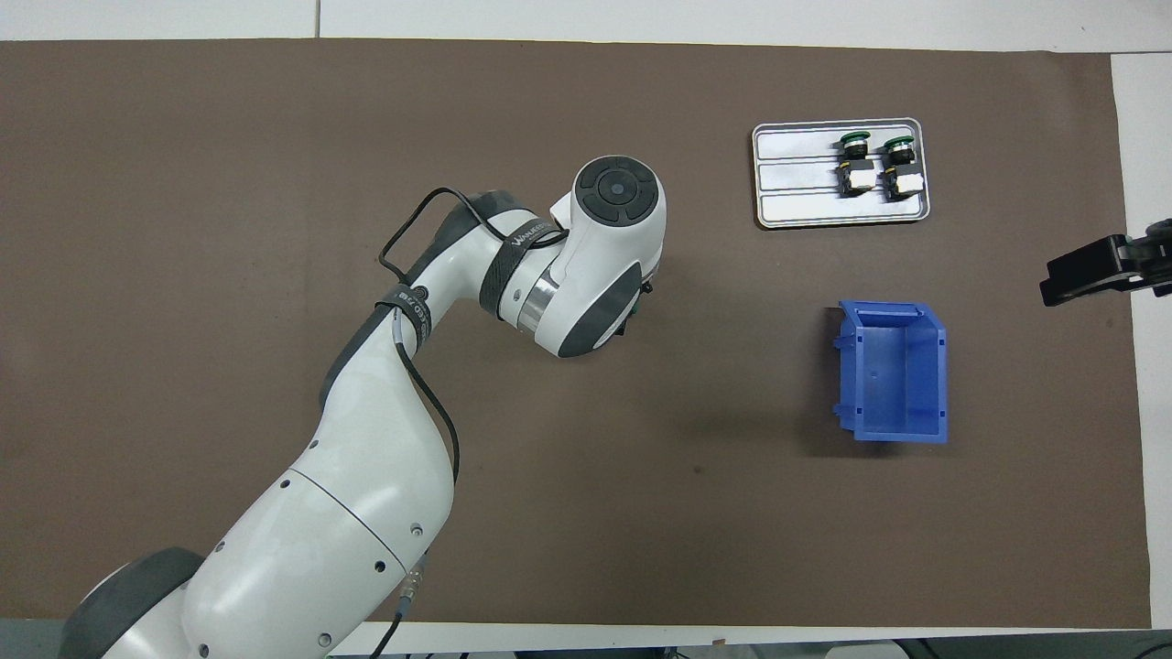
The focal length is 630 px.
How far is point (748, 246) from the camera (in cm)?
86.4
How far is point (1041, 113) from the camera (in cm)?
88.2
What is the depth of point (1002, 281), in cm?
85.5
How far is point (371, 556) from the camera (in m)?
0.393
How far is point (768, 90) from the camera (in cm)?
88.0
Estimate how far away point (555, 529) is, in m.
0.834
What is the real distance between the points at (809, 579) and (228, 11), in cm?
112.0
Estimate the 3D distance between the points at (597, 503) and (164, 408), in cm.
59.2
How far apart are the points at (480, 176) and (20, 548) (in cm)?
77.4
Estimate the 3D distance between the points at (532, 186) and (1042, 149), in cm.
71.5
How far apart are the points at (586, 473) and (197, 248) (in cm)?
61.0
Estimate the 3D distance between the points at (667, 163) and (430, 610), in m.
0.679
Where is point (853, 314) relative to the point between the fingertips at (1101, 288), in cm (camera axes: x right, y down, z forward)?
-7.6, 1.4, 29.7
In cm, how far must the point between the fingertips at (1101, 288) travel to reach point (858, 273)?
34.9
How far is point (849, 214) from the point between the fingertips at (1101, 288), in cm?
37.9
